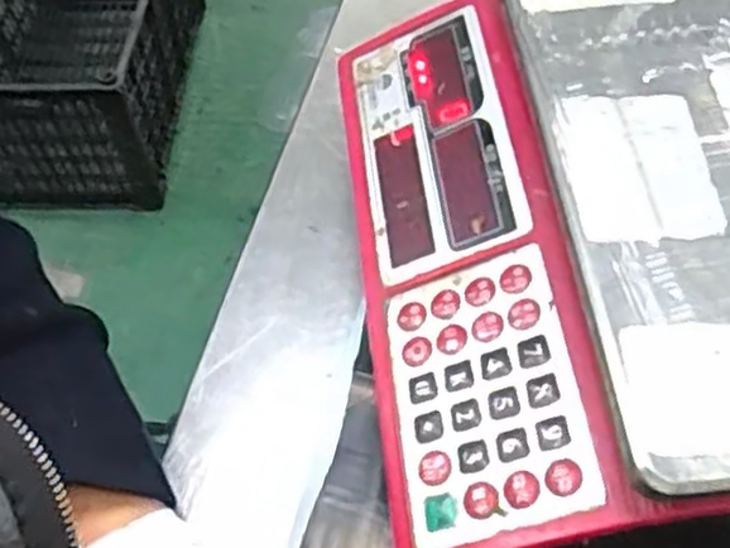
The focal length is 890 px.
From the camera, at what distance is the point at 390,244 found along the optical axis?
43.8 centimetres

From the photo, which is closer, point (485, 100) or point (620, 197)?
point (620, 197)

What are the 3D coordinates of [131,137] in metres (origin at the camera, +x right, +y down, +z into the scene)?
(-0.372, -0.219, 1.414)

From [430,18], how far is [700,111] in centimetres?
16.7

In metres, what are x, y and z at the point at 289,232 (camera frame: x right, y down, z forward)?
(-0.042, -0.024, 0.503)

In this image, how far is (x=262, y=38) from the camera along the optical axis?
5.476 ft

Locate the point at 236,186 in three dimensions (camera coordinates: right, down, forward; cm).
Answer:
(-21.8, -15.1, 151.3)

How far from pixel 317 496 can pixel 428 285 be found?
0.112 m

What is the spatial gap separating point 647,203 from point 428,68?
0.549 feet

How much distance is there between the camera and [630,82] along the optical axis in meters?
0.403

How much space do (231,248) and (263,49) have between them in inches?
17.24

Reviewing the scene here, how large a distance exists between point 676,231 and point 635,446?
9.5 cm

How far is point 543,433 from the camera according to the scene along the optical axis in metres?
0.355

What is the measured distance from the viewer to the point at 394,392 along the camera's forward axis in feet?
1.309

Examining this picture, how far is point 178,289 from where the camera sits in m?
1.363

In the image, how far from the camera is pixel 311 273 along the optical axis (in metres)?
0.490

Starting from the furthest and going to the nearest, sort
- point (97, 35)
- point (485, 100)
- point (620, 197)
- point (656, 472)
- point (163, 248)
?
point (97, 35) → point (163, 248) → point (485, 100) → point (620, 197) → point (656, 472)

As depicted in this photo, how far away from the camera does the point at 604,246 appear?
0.354 meters

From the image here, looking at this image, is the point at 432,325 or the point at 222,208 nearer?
the point at 432,325

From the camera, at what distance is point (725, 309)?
0.337m

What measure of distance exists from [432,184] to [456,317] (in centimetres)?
7.5

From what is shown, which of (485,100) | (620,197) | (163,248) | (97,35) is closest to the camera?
(620,197)

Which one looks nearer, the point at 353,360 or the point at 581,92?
the point at 581,92
